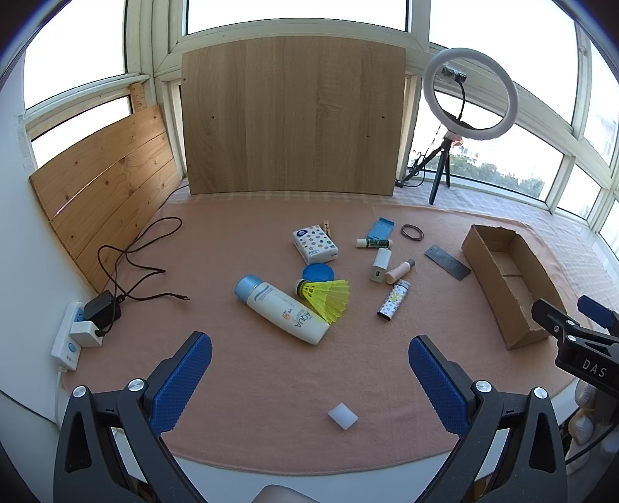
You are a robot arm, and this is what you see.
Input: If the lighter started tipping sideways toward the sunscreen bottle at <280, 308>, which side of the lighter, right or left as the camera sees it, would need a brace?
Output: left
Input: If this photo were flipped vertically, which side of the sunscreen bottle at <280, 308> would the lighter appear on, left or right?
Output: right
